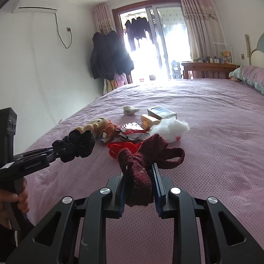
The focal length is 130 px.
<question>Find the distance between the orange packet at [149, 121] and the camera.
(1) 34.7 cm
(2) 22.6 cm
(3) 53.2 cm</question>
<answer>1</answer>
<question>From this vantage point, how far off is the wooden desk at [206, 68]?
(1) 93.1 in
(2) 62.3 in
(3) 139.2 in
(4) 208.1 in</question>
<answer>2</answer>
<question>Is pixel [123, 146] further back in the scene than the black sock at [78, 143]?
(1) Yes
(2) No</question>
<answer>1</answer>
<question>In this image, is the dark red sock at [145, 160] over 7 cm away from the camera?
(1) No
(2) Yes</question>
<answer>2</answer>
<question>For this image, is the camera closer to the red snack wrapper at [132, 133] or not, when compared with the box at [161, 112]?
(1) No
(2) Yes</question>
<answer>2</answer>
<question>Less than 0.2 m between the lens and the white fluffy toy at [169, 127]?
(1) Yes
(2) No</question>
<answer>2</answer>
